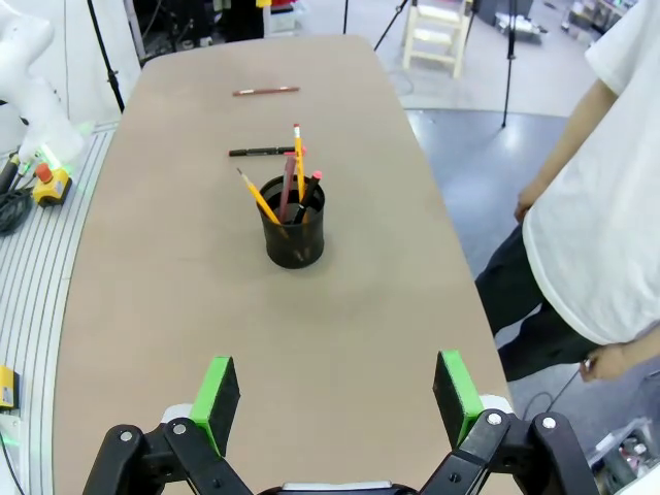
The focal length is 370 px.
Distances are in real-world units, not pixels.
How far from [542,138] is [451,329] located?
7.780 feet

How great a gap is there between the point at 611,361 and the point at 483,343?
0.35m

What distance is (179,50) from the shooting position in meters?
2.56

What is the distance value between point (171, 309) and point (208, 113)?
427mm

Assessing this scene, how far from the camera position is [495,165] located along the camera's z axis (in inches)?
79.58

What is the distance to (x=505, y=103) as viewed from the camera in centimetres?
218.3

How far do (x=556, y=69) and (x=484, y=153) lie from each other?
1.91m

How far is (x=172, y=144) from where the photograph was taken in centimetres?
64.3

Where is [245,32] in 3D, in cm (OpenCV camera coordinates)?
(-46.3, -124.5, 176.8)

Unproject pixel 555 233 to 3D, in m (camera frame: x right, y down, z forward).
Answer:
(0.400, -0.045, 0.583)

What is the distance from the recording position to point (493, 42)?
2.99m

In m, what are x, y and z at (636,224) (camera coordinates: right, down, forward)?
(0.438, -0.049, 0.405)

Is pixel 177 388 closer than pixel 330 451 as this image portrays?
No

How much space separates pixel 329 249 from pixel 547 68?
356.4 cm

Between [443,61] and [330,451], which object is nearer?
[330,451]

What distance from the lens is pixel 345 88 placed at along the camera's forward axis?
0.74 metres

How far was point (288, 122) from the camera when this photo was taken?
0.68m

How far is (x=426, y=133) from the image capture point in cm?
214.7

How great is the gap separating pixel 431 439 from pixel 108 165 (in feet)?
2.31

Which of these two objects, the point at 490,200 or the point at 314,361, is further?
the point at 490,200

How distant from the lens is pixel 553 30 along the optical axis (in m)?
3.52

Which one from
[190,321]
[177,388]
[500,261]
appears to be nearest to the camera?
[177,388]

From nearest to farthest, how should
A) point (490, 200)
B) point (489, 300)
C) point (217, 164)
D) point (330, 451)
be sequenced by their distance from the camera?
point (330, 451) < point (217, 164) < point (489, 300) < point (490, 200)
